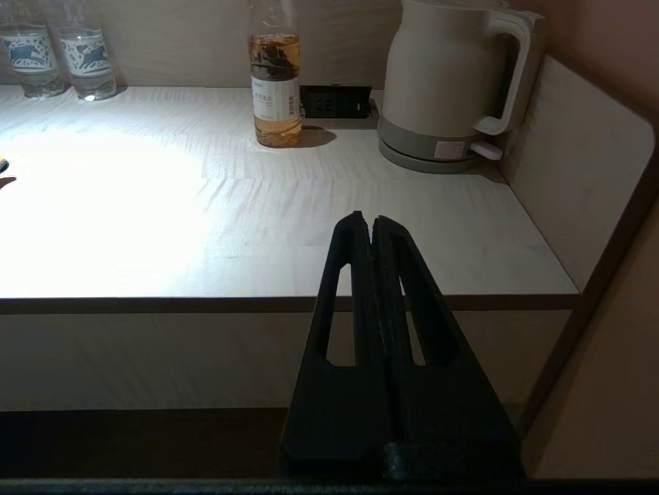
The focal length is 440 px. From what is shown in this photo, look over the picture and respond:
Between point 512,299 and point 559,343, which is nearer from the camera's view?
point 512,299

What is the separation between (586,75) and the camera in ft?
1.275

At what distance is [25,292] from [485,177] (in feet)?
1.633

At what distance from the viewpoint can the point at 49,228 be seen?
448 mm

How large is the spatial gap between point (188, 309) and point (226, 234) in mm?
92

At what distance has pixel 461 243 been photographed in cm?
44.8

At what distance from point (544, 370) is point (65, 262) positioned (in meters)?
0.495

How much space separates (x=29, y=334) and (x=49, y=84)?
508mm

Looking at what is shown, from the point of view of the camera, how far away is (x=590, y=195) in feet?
1.255

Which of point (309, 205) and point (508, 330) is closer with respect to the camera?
point (508, 330)

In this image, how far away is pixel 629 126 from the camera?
0.332 m

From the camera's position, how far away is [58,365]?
1.372 ft

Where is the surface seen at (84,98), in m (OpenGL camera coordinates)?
(-0.397, 0.242, -0.724)

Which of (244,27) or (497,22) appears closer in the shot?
(497,22)

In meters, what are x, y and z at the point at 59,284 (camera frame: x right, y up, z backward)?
(-0.233, -0.032, -0.385)

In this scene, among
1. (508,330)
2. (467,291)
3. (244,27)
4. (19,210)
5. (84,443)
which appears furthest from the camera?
(84,443)

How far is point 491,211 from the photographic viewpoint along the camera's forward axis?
0.489 metres

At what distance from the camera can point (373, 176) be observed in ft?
1.781

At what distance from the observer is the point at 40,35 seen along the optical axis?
68.5 cm

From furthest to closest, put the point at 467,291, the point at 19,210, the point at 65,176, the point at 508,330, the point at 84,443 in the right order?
1. the point at 84,443
2. the point at 65,176
3. the point at 19,210
4. the point at 508,330
5. the point at 467,291

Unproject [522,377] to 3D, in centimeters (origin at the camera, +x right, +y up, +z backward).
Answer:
(21.3, -14.3, -48.0)

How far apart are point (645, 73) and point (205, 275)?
39.9 centimetres

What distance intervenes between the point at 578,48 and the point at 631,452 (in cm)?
37.6
